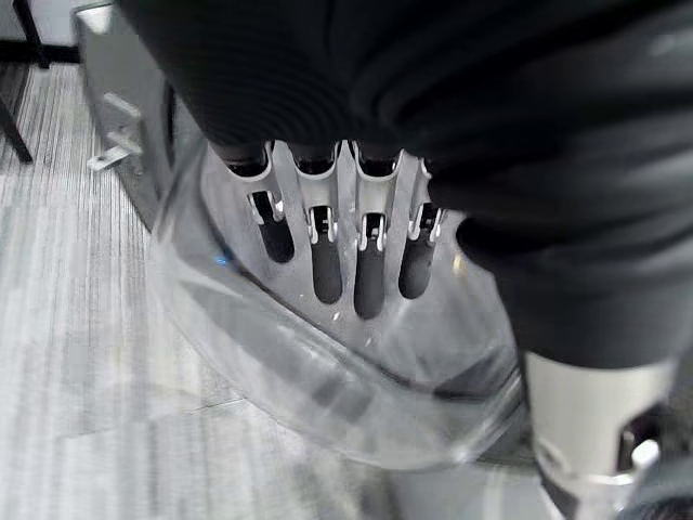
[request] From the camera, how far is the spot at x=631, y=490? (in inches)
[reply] 2.9 in
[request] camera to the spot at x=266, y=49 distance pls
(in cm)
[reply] 6.1 cm
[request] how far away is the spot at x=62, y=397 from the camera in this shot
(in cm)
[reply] 45.2 cm
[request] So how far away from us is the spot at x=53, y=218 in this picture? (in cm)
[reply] 57.1 cm
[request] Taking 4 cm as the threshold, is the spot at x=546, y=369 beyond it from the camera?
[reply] yes
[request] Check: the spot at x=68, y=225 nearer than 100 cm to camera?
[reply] yes
